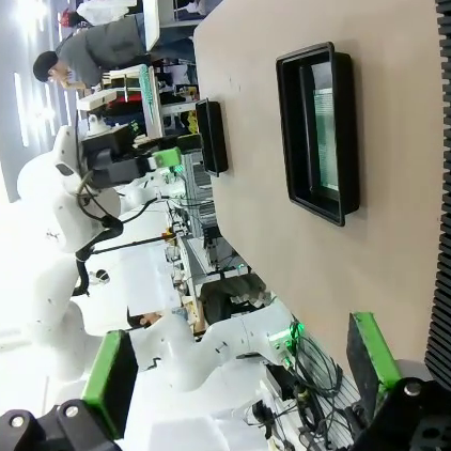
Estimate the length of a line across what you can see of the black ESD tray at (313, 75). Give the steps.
True size ~ 19.5 cm
Edges: (312, 46), (328, 220)
Size in the image = sqrt((328 - 312)**2 + (220 - 46)**2) = 175 px
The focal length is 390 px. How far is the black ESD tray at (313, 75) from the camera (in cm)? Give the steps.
Distance from the camera = focal length * true size / size in the image = 390 * 19.5 / 175 = 43.5 cm
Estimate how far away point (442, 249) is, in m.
0.27
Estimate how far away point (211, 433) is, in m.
1.26
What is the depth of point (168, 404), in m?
2.96
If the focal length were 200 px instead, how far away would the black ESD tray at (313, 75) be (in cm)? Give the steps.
Distance from the camera = focal length * true size / size in the image = 200 * 19.5 / 175 = 22.3 cm
